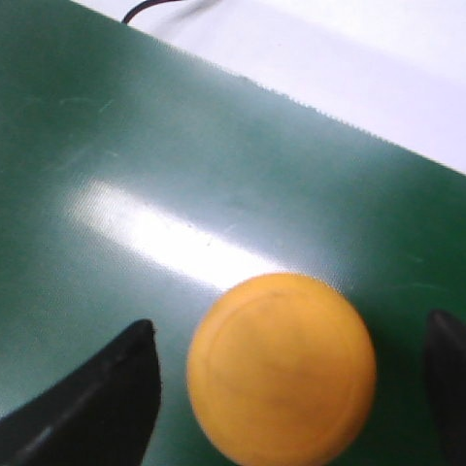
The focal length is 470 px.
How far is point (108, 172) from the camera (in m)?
0.176
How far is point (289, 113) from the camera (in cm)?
17.8
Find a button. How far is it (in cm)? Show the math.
Location: (282, 366)
Opposite edges: (187, 369), (376, 369)
Apparent span = 376 - 187 = 189 px
Physical span ≈ 4.4 cm
Depth = focal length * physical span / apparent span = 470 * 4.4 / 189 = 10.9 cm
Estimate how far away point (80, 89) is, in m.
0.183
